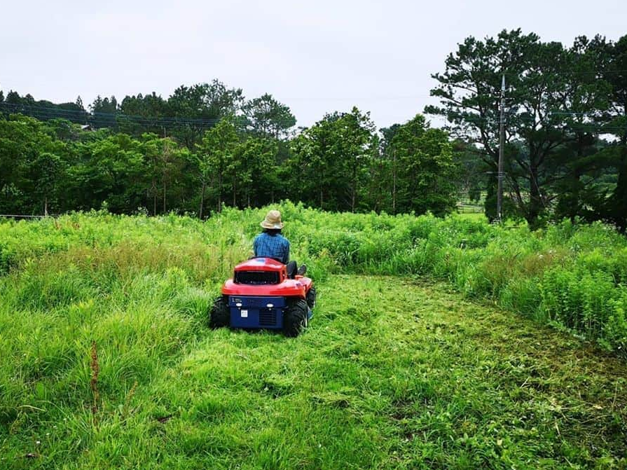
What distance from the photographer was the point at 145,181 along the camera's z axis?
31302 mm

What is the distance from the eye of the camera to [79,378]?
134 inches

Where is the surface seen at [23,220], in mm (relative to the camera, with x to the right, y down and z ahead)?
(-10337, -503, 14011)

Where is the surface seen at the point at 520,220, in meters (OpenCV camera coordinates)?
(7.26, -0.52, 14.91)

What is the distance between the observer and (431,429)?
3154mm

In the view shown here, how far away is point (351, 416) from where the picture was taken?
322 centimetres

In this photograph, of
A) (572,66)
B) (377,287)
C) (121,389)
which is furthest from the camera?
(572,66)

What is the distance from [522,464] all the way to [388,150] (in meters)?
34.5

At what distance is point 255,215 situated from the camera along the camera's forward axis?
694 inches

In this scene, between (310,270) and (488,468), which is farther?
(310,270)

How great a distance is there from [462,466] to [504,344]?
2.54m

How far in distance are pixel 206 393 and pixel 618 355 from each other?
430cm

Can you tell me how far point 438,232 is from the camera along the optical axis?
34.9 ft

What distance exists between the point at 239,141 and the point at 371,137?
36.2ft

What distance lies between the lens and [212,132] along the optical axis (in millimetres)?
32030

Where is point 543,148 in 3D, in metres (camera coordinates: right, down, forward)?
(15.43, -5.82, 28.67)

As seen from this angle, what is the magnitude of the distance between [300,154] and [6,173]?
2121 cm

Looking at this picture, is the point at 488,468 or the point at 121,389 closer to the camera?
the point at 488,468

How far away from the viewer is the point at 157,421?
303cm

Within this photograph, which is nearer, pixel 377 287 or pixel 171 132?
pixel 377 287

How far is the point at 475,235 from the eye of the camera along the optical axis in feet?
35.2

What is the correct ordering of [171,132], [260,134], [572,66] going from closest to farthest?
[572,66] < [171,132] < [260,134]

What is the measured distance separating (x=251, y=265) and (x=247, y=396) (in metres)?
1.84
